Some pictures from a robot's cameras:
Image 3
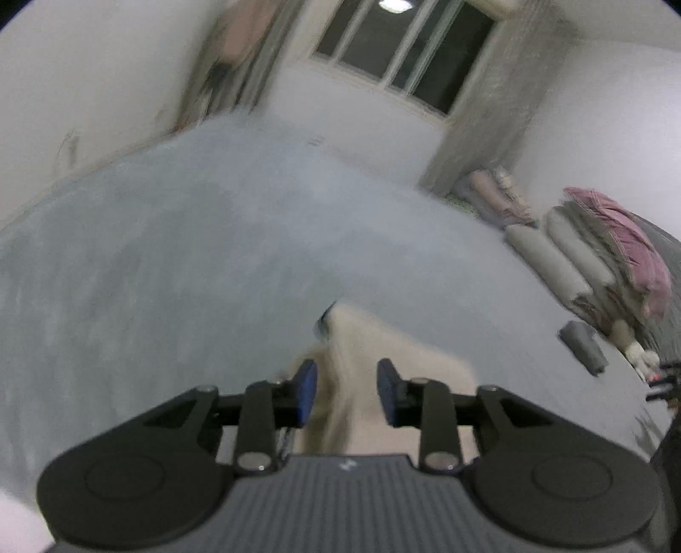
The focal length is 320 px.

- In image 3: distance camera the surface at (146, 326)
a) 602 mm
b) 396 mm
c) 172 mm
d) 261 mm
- c) 172 mm
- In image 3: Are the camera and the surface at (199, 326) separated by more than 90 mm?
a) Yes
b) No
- a) Yes
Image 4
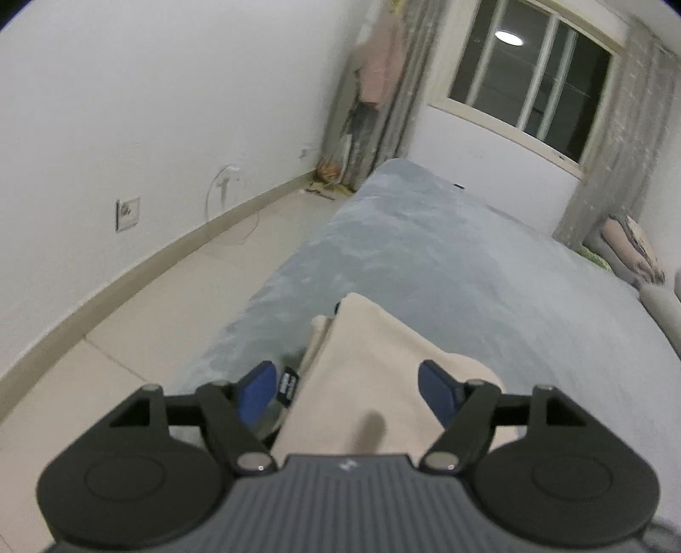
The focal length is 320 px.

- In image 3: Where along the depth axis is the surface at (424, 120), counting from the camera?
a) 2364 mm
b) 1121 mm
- a) 2364 mm
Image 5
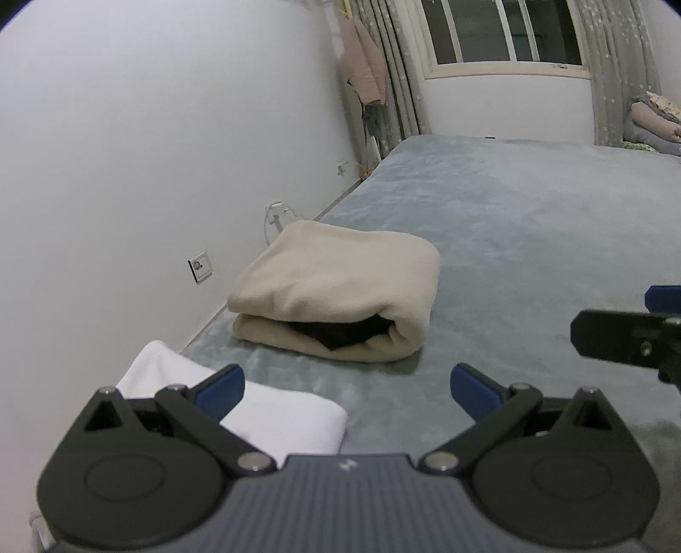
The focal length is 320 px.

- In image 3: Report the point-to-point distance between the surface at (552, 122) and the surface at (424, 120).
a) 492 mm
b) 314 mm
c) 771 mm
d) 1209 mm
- d) 1209 mm
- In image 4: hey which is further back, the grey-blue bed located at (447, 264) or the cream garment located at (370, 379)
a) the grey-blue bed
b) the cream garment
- a) the grey-blue bed
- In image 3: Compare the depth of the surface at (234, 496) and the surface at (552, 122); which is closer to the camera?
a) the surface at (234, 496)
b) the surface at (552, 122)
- a) the surface at (234, 496)
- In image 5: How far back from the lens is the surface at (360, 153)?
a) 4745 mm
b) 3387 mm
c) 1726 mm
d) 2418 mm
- d) 2418 mm
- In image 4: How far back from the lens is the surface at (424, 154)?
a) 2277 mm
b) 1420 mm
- a) 2277 mm
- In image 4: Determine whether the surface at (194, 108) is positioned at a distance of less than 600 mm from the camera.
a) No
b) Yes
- a) No
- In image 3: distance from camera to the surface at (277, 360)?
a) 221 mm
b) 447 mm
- a) 221 mm
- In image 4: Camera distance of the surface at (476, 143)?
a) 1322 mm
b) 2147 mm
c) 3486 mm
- b) 2147 mm
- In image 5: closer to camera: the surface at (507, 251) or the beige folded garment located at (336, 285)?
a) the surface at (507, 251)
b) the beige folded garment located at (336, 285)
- b) the beige folded garment located at (336, 285)
